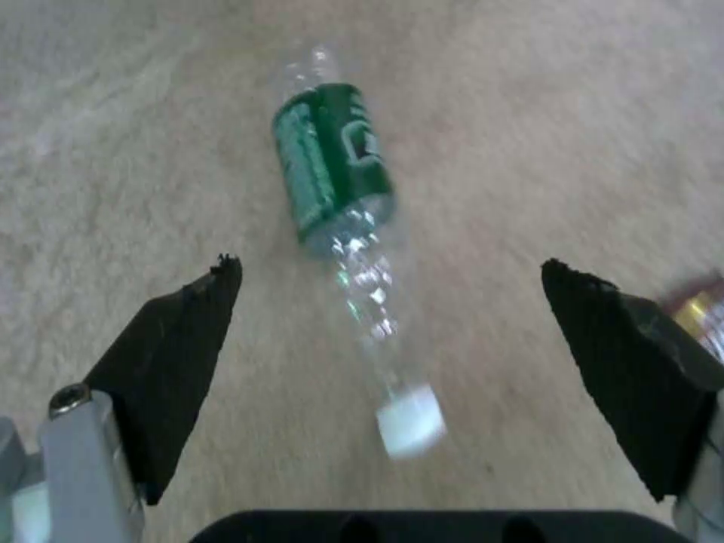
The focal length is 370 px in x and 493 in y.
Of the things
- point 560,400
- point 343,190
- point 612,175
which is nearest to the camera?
point 343,190

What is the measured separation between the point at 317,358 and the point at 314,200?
0.07m

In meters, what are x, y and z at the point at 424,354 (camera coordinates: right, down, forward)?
(0.039, 0.038, 0.226)

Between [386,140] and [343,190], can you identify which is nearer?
[343,190]

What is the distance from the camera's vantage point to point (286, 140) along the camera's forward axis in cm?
19.9

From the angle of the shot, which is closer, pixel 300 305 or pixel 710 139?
pixel 300 305

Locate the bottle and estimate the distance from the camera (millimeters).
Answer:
(336, 162), 190 millimeters

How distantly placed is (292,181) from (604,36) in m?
0.29

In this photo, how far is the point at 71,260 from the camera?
0.736 feet

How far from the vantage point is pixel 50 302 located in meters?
0.22

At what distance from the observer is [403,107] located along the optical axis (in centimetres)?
27.4

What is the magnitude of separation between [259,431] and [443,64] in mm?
241

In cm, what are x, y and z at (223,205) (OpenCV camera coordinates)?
(-9.2, -3.3, 24.2)

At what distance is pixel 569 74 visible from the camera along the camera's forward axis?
0.30 m

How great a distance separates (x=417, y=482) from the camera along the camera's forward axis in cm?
20.7

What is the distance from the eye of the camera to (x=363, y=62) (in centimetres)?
28.2

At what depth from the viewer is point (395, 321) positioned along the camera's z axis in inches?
9.06

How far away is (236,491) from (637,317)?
0.631 ft
